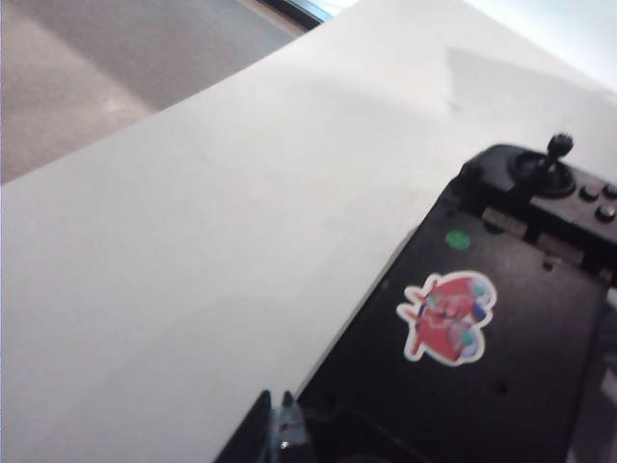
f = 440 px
Who's farther from the camera here, pixel <598, 444> or the remote control seen at <463, 367>? Answer in a sentence.
My answer is pixel <598, 444>.
please estimate depth for pixel <442, 262>
A rough figure will do. Tell me briefly.
Estimated at 19cm.
What's the camera's distance to the red sticker seen at <448, 316>? A rough figure will do. Answer in a sentence.
It's roughly 17cm from the lens.
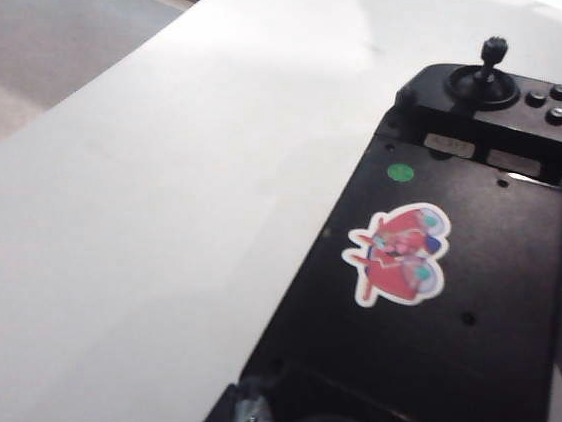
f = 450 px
Who's farther from the camera here, the remote control seen at <426, 379> or pixel <81, 72>? Answer in a sentence.
My answer is pixel <81, 72>.
please estimate depth for pixel <70, 138>
A rough figure will do. Tell me briefly.
Estimated at 21cm.
What's the camera's distance to pixel <543, 417>? A rough figure will do. Answer in a sentence.
It's roughly 13cm from the lens.
